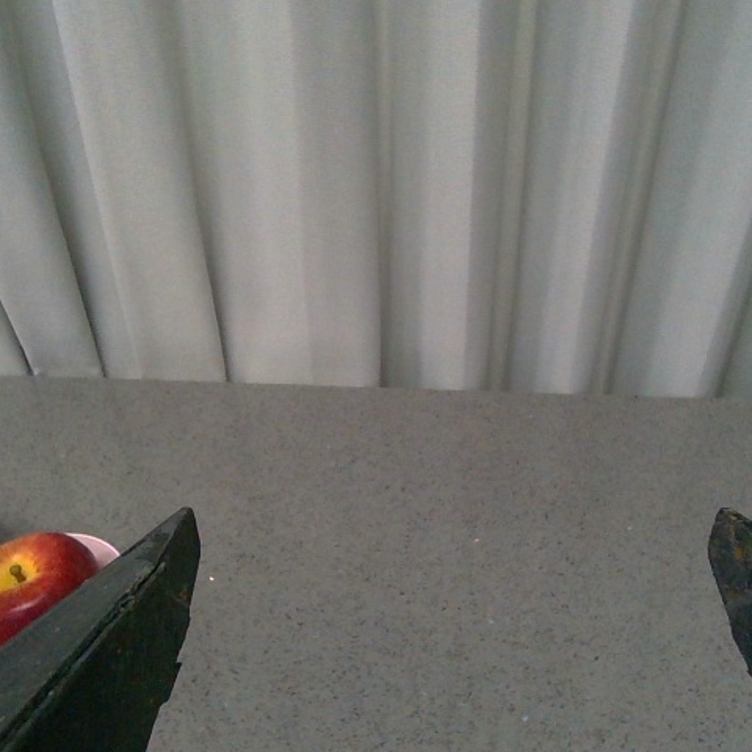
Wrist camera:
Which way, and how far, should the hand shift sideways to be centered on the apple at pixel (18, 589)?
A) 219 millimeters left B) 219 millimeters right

A) 219 millimeters left

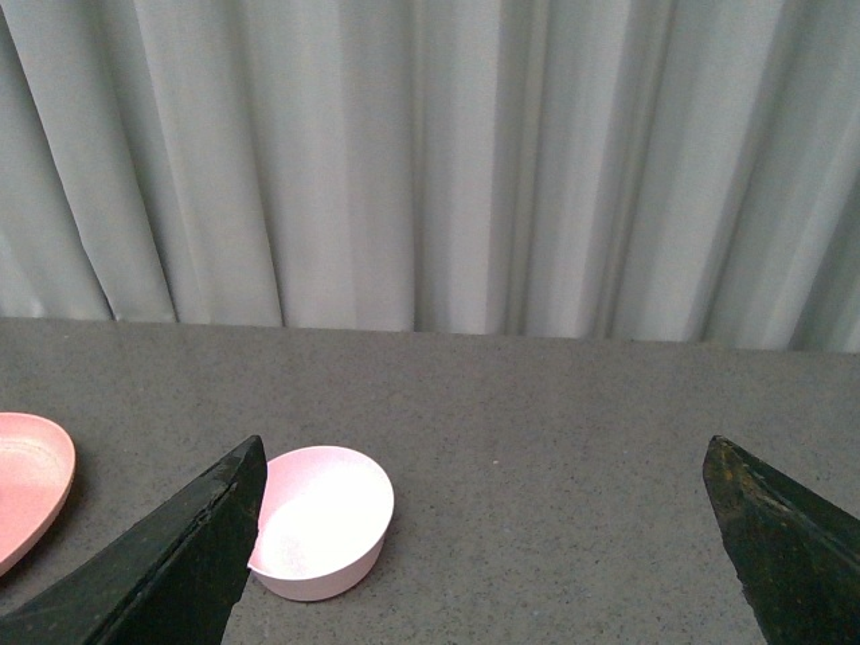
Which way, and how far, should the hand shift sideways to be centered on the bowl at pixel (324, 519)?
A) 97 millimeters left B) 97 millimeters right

A) 97 millimeters left

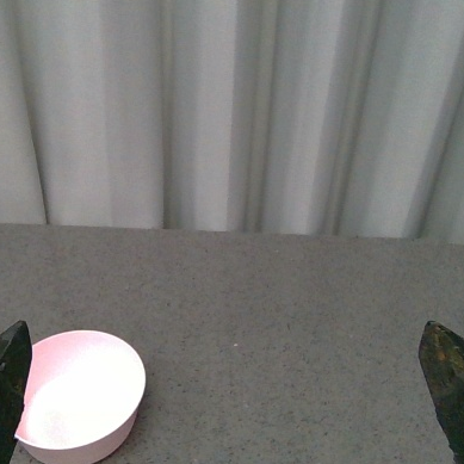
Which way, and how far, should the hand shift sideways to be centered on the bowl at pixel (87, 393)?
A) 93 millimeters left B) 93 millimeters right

A) 93 millimeters left

